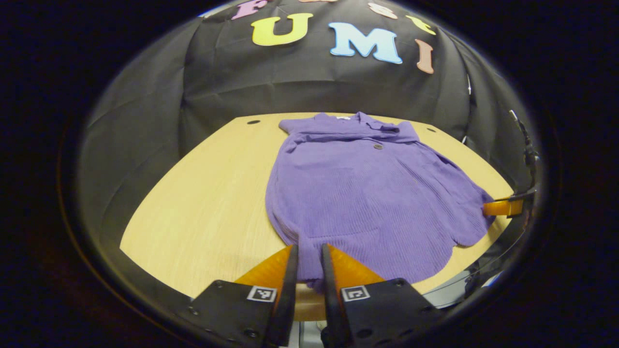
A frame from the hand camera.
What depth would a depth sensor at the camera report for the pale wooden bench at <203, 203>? I'd estimate 22.1 centimeters.
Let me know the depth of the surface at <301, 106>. 74.9 centimeters or so.
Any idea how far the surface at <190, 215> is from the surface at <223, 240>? That's roughly 9.2 centimeters.
